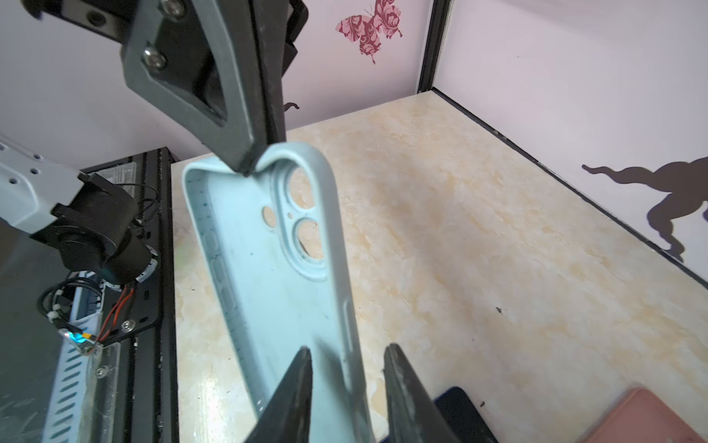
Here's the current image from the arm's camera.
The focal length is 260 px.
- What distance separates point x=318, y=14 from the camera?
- Close to 56.4 centimeters.
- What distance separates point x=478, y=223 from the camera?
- Close to 45.6 centimeters.
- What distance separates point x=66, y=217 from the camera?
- Close to 27.5 centimeters.
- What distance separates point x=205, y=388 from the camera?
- Close to 31.0 centimeters.
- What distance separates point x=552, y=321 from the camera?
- Close to 35.5 centimeters.
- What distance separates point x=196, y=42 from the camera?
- Close to 10.1 centimeters.
